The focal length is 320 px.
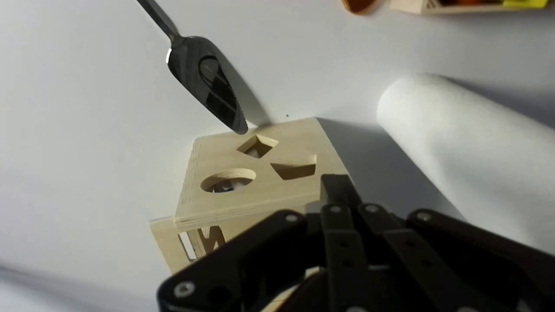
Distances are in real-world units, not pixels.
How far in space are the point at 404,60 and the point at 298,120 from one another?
13.1cm

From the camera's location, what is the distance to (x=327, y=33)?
31.8 centimetres

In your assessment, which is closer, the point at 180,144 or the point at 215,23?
the point at 215,23

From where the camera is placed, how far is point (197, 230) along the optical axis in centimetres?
26.5

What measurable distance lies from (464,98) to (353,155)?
145mm

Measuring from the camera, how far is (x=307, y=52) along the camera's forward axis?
325 millimetres

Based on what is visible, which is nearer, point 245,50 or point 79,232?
point 245,50

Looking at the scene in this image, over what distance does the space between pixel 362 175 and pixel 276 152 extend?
0.16 metres

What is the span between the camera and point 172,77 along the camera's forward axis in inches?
12.69

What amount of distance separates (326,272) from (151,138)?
1.020 feet

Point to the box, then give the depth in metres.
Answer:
(269, 193), 0.245 metres

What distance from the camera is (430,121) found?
277 millimetres

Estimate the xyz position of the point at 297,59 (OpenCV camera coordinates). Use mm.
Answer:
(18, -101, 327)

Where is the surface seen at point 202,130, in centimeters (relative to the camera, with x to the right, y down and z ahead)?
(-8.6, -3.0, 35.3)

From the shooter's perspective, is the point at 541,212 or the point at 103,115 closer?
the point at 541,212

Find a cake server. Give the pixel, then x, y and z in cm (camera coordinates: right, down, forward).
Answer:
[204,78], at (-7.5, -7.9, 31.8)

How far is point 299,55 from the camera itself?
12.82 inches

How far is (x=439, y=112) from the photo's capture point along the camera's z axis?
0.901 feet

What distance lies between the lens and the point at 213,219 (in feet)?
0.78
